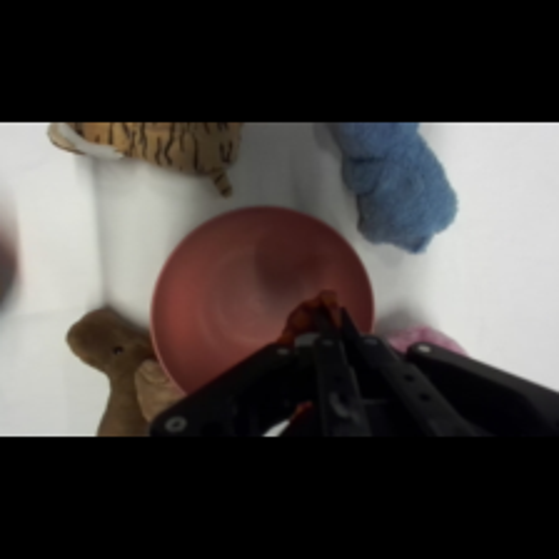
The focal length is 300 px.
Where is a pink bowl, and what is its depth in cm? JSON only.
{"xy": [230, 290], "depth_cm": 28.5}
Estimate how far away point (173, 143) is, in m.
0.217
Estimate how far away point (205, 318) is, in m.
0.281
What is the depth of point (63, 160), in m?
0.256
